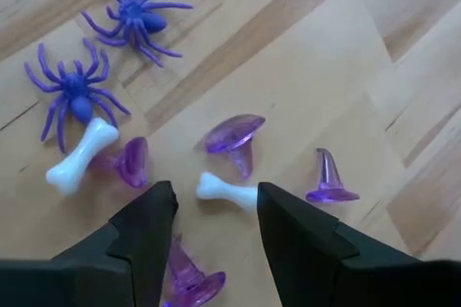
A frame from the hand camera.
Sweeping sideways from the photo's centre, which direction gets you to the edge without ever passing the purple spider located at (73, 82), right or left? right
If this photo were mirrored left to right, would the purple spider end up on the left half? no
